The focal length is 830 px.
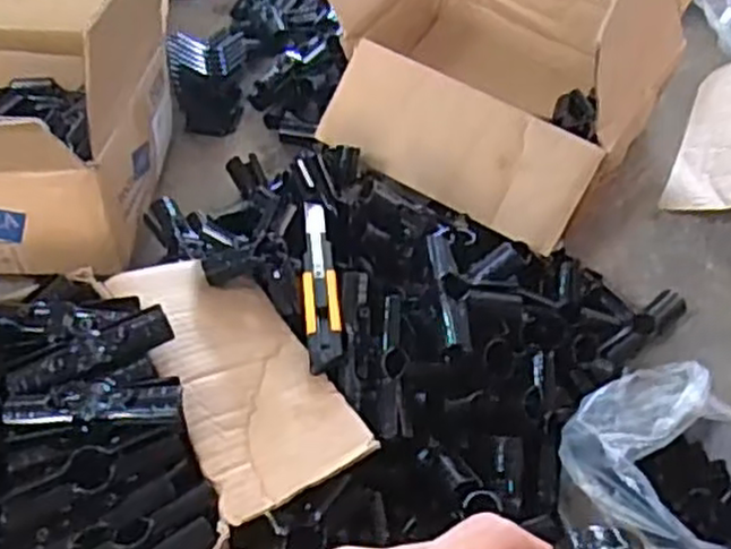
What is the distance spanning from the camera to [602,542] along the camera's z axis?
10.46 inches

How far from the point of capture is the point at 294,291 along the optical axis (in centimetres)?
76.9

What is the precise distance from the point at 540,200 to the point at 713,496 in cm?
34.8

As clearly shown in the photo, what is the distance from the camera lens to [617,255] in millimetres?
996

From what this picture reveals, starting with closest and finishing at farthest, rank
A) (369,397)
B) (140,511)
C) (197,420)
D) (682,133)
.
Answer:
(140,511), (197,420), (369,397), (682,133)

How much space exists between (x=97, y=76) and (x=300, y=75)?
0.38 metres

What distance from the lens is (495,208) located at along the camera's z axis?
923mm

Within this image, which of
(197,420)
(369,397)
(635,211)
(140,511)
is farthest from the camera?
(635,211)

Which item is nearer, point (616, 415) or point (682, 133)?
point (616, 415)

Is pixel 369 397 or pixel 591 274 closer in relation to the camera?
pixel 369 397

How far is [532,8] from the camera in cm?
117.5

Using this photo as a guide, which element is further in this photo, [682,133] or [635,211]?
[682,133]

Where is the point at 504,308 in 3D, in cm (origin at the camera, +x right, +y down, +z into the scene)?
(12.9, 3.2, 77.2)

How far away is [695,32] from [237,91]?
2.382ft

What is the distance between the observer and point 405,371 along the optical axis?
72.9cm

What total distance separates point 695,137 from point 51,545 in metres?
0.95

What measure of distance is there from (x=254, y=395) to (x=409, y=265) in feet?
0.73

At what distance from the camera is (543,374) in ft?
2.46

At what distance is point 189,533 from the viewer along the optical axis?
0.61 metres

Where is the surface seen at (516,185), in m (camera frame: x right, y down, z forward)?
(0.168, -0.099, 0.921)

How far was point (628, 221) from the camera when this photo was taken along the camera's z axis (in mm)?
1030

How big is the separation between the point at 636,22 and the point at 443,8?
0.34 m

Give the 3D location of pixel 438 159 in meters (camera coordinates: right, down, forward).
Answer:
(0.083, -0.132, 0.946)
